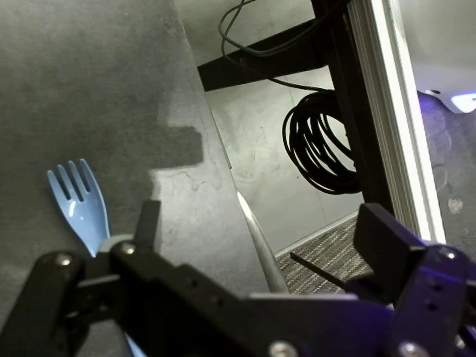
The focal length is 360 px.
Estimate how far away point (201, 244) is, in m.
0.27
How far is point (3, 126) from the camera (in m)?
0.22
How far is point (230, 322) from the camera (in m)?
0.08
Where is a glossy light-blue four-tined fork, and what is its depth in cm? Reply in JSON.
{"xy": [86, 213], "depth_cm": 23.9}
